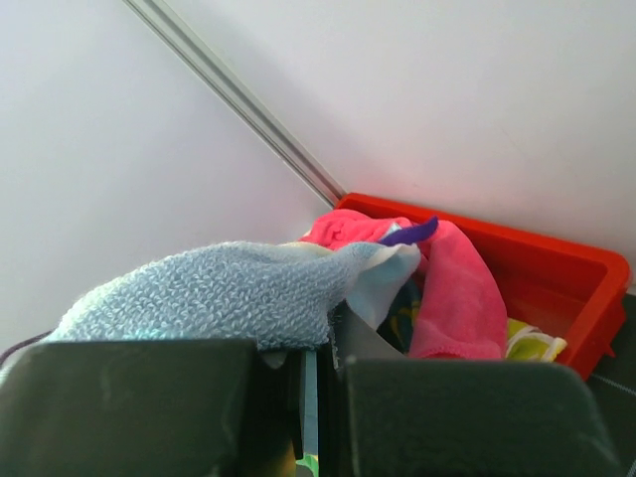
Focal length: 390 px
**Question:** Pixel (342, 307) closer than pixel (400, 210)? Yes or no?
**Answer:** yes

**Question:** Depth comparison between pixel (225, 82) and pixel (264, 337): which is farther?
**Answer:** pixel (225, 82)

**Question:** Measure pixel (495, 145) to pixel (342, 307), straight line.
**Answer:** 284 mm

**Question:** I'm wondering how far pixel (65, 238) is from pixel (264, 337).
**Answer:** 544 mm

